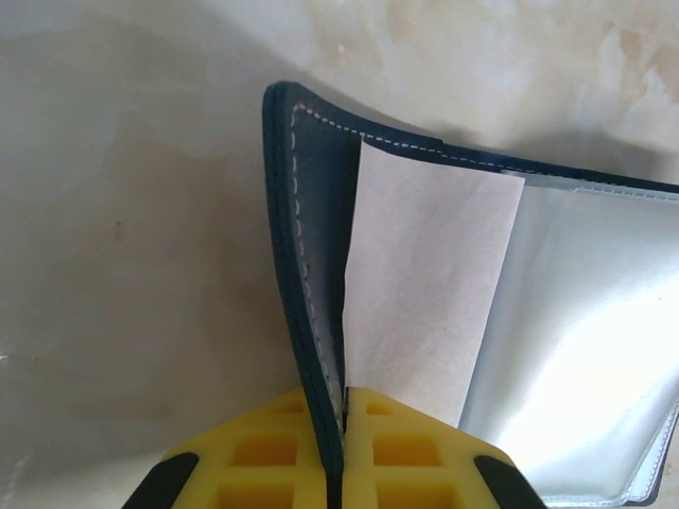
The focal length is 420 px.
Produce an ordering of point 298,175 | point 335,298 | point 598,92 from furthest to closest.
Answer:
1. point 598,92
2. point 335,298
3. point 298,175

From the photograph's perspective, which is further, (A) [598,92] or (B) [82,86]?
(A) [598,92]

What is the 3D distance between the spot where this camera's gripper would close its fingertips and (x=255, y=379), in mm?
20

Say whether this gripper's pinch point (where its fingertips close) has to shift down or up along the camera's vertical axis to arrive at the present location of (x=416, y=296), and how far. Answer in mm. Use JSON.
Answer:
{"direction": "up", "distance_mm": 25}

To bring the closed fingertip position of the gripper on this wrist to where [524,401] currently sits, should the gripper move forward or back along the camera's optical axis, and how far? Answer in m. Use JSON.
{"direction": "forward", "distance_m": 0.028}

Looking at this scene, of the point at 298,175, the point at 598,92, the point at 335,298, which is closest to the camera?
the point at 298,175

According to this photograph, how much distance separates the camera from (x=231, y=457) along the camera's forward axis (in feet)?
0.210

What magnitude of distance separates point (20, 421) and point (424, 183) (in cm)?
9.5

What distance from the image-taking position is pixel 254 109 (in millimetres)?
82

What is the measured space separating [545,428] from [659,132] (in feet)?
0.331

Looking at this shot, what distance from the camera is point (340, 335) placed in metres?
0.089

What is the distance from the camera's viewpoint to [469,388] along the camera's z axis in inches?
4.46

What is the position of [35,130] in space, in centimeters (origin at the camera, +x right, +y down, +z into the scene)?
(-5.0, -2.1, 6.9)

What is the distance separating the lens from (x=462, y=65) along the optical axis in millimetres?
98

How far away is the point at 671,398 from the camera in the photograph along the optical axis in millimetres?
139

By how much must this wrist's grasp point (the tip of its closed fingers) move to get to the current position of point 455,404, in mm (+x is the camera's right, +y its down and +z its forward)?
(32, 5, 18)

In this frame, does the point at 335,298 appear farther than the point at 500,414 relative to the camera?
No

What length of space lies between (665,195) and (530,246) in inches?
1.68

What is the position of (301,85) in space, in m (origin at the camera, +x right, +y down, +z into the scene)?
(-0.006, -0.033, 0.080)

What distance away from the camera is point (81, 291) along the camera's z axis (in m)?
0.077

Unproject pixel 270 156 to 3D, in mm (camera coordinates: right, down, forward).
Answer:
(-9, -15, 61)

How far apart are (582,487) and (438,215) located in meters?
0.114

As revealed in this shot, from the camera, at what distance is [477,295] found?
0.106m

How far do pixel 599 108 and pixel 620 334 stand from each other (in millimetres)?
67

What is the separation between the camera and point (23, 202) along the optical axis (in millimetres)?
71

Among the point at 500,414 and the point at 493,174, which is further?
the point at 500,414
